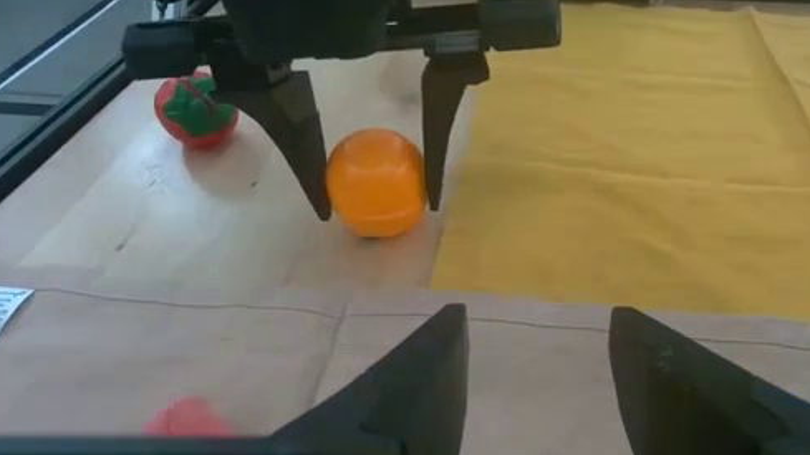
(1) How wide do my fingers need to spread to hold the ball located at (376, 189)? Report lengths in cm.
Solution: 4.5
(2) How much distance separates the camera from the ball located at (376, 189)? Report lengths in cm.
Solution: 25.4
